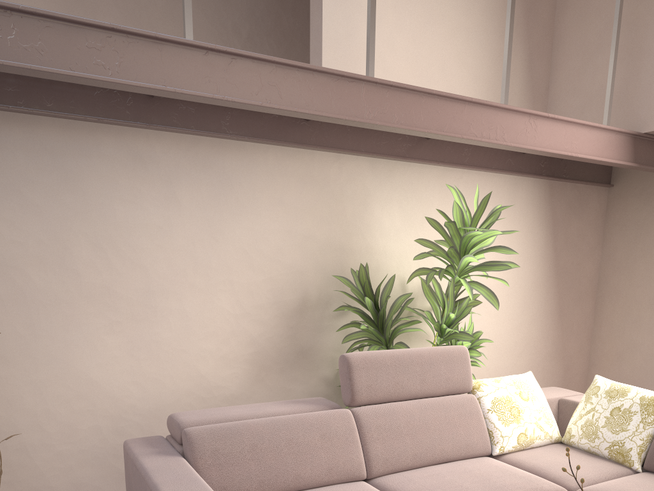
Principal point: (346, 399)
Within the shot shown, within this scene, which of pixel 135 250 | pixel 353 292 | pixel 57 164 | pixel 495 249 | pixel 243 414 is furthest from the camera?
pixel 353 292

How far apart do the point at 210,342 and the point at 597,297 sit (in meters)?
3.37

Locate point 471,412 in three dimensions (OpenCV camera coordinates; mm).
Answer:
(667, 66, 3086)

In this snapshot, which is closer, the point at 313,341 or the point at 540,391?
the point at 540,391

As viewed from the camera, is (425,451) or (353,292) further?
(353,292)

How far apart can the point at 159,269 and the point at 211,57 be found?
1.12 m

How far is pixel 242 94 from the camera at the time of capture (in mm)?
2489

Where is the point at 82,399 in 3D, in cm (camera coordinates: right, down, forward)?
(-140, -1, 308)

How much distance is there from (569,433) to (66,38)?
297 cm

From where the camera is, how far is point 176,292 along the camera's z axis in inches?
126

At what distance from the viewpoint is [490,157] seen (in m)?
4.07

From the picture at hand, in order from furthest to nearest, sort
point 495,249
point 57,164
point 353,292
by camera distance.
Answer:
point 353,292 > point 495,249 > point 57,164

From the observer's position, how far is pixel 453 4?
3.81 m

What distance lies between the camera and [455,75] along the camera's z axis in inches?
155

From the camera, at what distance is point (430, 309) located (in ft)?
13.5

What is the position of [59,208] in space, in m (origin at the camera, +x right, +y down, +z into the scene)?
(-1.41, -0.94, 2.85)

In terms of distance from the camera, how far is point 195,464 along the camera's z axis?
235 centimetres

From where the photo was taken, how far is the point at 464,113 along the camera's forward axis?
3.07 meters

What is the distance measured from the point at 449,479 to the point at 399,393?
1.68ft

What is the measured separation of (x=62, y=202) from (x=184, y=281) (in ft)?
2.27

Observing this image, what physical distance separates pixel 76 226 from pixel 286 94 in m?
1.23

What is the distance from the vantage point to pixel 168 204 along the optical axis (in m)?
3.09

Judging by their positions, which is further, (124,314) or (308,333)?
(308,333)
